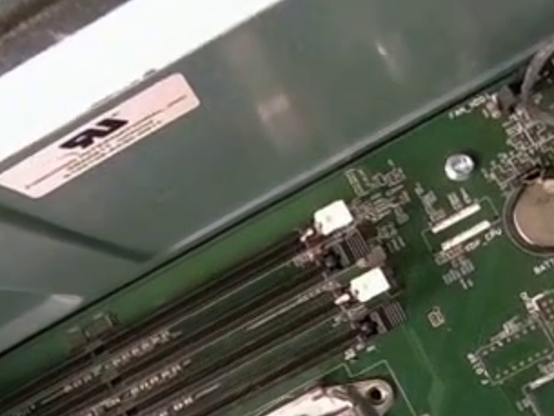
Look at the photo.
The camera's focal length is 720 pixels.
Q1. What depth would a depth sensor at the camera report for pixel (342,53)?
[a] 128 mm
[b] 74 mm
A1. [a] 128 mm

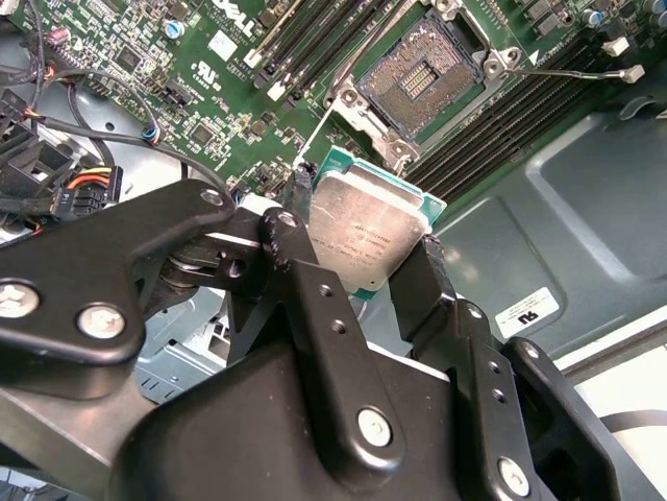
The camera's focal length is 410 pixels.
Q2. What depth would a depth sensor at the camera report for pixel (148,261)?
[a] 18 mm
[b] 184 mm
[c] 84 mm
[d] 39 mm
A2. [c] 84 mm

